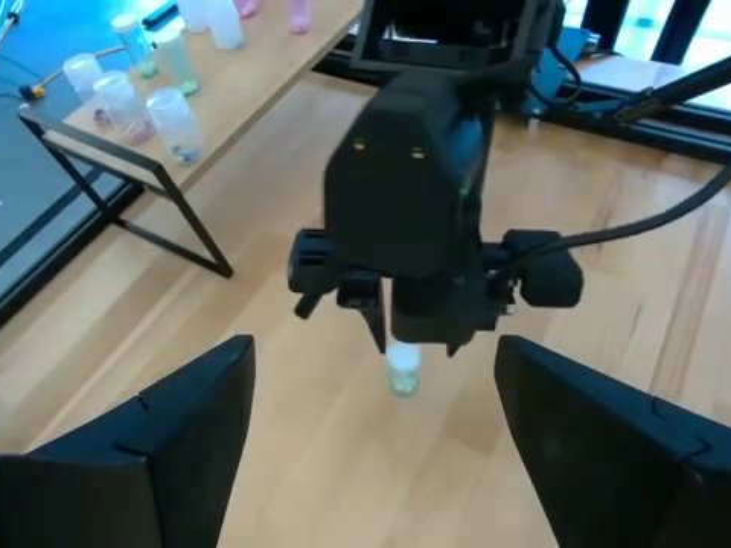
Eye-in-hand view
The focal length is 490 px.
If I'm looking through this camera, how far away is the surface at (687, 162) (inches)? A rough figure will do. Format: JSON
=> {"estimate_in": 24}
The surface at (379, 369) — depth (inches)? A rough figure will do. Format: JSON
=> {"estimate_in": 19}
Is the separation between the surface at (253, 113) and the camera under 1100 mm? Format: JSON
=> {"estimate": true}
